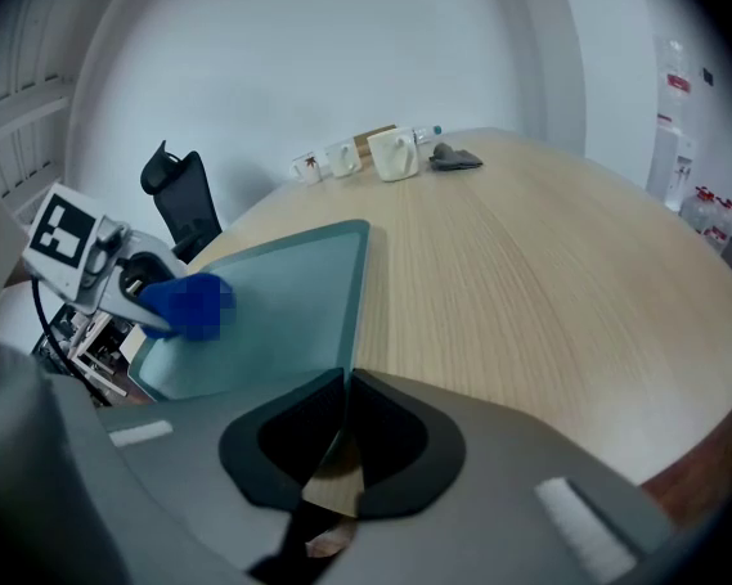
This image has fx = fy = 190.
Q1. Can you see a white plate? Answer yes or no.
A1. no

Q2. Find any cloth. Give the pixel, then the depth in m. (Use "missing" if it's out of view.)
A2. (x=193, y=306), 0.152 m

Q3. How far does the spot at (x=420, y=256) lie from the point of view of this shot? Use a full sentence.
A3. The range from the camera to the spot at (x=420, y=256) is 0.168 m.

Q4. How far does the camera sit from the tray located at (x=291, y=301)? Use a full sentence. (Use "missing" if it's out of view.)
A4. By my estimate, the tray located at (x=291, y=301) is 0.172 m from the camera.

